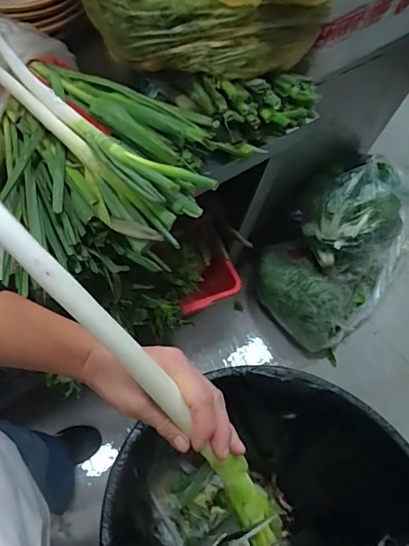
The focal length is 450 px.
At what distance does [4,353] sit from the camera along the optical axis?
0.368 metres

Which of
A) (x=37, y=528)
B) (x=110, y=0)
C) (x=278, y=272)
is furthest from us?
(x=278, y=272)

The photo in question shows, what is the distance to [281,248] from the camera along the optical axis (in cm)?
172.0

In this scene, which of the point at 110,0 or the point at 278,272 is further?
the point at 278,272

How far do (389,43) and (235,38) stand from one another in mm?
513

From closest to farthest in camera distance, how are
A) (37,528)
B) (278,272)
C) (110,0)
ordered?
(37,528), (110,0), (278,272)

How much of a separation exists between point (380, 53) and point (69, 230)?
0.883 m

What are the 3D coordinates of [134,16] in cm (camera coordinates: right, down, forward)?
(-11.9, -40.4, 73.8)

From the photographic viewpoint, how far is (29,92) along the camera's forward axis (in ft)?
2.177

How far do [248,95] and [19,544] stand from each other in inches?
27.79

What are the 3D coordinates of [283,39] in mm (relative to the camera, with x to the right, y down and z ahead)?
(112, -367, 789)

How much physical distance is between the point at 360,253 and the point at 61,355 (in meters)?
1.297

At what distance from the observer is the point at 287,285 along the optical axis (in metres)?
1.584

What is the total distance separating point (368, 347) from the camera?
67.88 inches

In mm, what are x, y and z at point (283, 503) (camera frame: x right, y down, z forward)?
(173, 545, 1071)

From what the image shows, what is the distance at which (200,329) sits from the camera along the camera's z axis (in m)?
1.691

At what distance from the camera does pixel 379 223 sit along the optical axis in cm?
152.8

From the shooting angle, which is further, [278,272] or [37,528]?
[278,272]

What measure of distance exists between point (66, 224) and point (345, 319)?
1.208m

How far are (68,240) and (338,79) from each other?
0.802 metres

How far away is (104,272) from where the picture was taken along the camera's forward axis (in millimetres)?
668

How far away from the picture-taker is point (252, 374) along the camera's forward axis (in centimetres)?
73.2
